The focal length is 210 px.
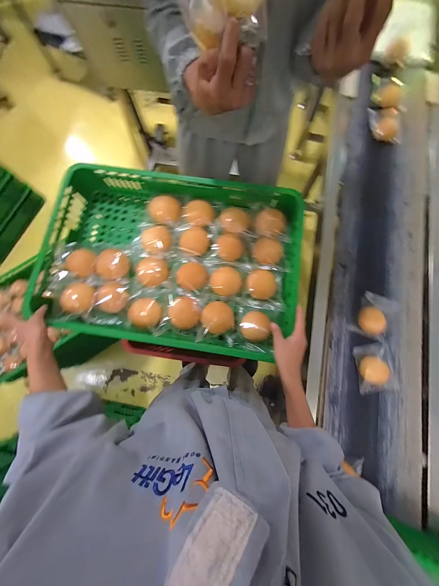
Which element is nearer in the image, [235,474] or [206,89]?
[235,474]

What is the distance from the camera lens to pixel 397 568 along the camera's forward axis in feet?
0.559

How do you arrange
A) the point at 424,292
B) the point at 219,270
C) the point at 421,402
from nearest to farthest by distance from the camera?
the point at 219,270, the point at 421,402, the point at 424,292

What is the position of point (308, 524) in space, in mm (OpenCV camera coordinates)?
(73, 190, 173)

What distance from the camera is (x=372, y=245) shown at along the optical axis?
757mm

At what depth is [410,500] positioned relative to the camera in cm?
58.1

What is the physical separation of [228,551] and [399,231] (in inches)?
39.66

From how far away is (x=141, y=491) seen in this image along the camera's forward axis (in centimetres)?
19.2

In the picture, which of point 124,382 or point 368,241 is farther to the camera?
point 124,382

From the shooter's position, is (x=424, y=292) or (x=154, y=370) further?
(x=154, y=370)

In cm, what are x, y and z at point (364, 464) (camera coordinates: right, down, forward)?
(41.0, 48.3, 59.1)

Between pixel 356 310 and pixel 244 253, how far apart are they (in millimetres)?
442

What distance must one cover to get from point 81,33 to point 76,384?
1.745 metres

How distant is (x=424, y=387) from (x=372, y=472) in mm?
303

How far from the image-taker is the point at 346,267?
75.0cm

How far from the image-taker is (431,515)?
0.582 metres

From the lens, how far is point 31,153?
1410 millimetres

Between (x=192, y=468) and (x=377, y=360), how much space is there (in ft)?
2.256

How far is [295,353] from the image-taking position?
16.00 inches

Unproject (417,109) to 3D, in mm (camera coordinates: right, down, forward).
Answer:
(764, -706, 810)

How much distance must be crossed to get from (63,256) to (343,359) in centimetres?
87.1

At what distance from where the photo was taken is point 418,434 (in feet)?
2.072

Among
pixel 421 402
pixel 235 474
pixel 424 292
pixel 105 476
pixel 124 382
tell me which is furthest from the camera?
pixel 124 382
